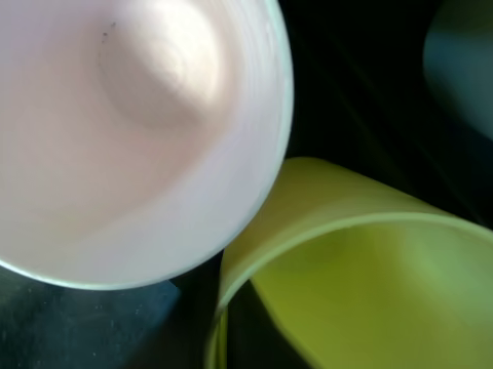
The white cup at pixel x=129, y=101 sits 3 inches from the gripper's fingertips.
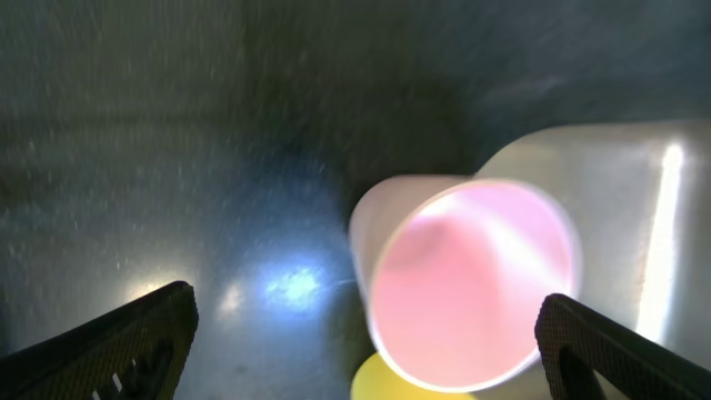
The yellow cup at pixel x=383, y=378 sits 5 inches from the gripper's fingertips.
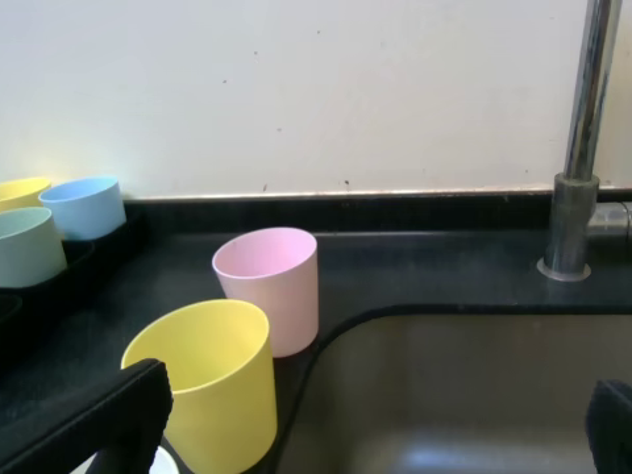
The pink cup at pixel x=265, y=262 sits 10 inches from the gripper's fingertips.
